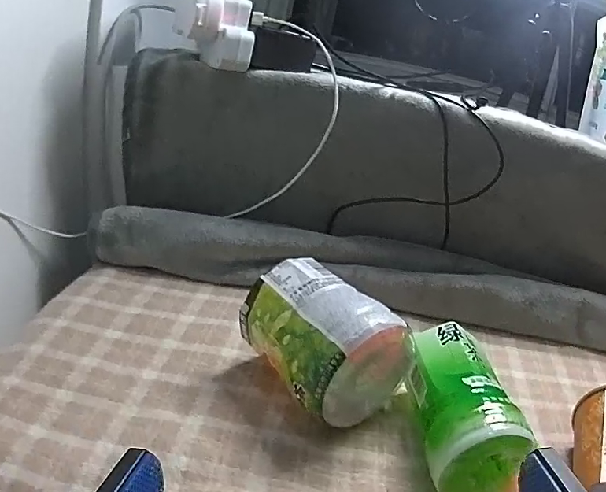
pixel <195, 86> camera distance - 43.9 cm
depth of pixel <99, 87> - 45.2 cm
pixel <142, 1> ↔ pixel <99, 87> distance - 14.1 cm
